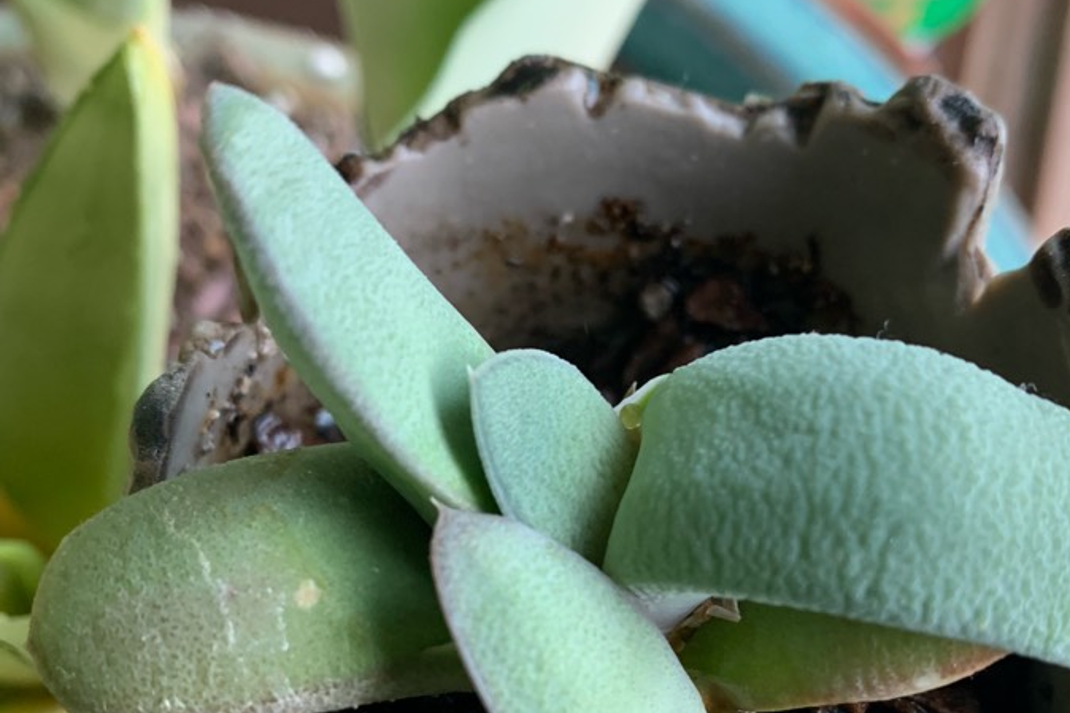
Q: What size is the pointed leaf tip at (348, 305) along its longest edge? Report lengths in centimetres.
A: 3.5 centimeters
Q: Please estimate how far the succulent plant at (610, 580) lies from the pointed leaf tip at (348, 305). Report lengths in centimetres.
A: 2.7 centimeters
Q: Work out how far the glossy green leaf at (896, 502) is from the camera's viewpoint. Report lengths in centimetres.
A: 13.0 centimeters
